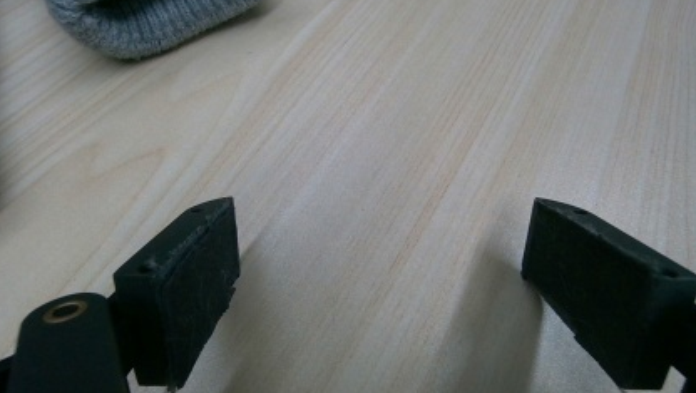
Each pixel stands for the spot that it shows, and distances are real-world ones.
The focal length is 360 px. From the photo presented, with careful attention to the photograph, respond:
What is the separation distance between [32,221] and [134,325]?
82 millimetres

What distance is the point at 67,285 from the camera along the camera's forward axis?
0.339 feet

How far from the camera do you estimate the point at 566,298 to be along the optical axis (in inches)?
3.07

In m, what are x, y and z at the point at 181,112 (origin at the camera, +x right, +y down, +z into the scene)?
(-0.061, -0.031, 0.132)

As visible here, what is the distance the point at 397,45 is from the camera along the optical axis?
14.9 centimetres

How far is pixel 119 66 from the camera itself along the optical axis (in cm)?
14.3

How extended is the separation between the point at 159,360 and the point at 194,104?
9.8 cm

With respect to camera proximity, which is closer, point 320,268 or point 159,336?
point 159,336

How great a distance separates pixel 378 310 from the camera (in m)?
0.101

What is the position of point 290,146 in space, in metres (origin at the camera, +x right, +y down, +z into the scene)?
(-0.020, -0.017, 0.126)

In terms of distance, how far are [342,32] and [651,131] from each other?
0.404 feet

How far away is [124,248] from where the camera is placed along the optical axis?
0.109 m

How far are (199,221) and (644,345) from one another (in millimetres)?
86

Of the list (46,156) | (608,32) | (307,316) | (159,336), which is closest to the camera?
(159,336)

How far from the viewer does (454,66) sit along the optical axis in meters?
0.144

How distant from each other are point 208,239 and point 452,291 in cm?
6.8

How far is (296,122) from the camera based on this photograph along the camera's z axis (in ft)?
0.428

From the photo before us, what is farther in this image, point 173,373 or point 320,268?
point 320,268

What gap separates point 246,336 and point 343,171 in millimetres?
58

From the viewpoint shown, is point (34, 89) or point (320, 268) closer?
point (320, 268)

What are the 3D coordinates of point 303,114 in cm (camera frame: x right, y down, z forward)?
(-1.6, -3.0, 13.2)

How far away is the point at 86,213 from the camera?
114mm

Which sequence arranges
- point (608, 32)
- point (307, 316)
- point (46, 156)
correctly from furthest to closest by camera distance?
point (608, 32) → point (46, 156) → point (307, 316)
